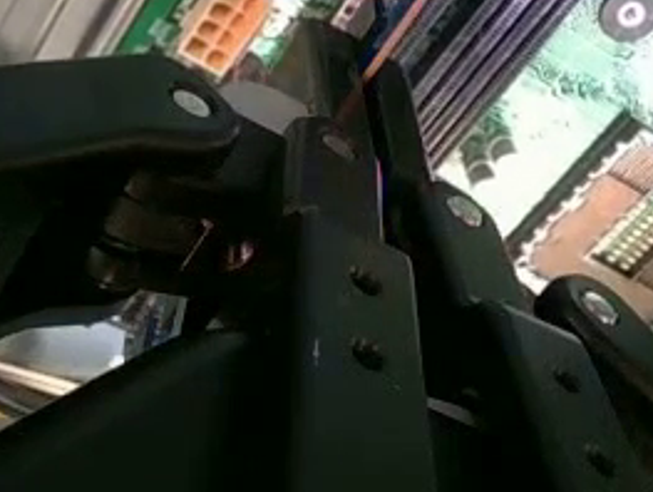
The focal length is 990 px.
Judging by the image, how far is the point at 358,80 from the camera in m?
0.148

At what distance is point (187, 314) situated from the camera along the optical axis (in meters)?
0.115

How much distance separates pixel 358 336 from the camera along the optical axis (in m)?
0.085

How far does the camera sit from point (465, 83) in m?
0.190

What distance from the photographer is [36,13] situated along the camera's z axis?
19.7 cm

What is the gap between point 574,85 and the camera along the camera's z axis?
198mm

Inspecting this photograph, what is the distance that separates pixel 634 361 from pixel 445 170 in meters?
0.103

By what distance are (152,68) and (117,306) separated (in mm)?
28

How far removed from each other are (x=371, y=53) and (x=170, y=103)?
5.6 centimetres

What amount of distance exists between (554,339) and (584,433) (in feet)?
0.047

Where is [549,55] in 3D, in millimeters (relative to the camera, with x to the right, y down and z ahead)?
(44, -38, 193)

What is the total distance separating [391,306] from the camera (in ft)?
0.302

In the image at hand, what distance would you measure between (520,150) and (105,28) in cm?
9.0

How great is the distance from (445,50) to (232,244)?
87mm

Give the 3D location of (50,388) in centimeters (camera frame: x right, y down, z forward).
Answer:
(-6.9, 3.5, 25.1)

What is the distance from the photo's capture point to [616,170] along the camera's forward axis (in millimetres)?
209

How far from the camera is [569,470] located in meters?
0.082

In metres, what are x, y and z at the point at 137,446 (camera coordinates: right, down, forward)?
(-0.014, 0.014, 0.074)
